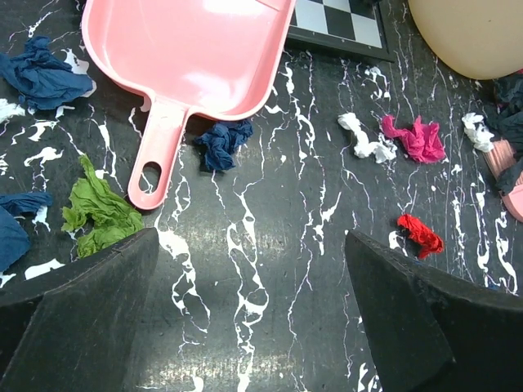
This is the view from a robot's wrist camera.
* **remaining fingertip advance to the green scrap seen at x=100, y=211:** 4.6 centimetres.
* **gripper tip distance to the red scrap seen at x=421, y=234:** 23.6 centimetres.
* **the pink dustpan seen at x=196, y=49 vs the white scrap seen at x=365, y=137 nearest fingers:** The pink dustpan.
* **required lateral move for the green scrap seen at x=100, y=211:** Left.
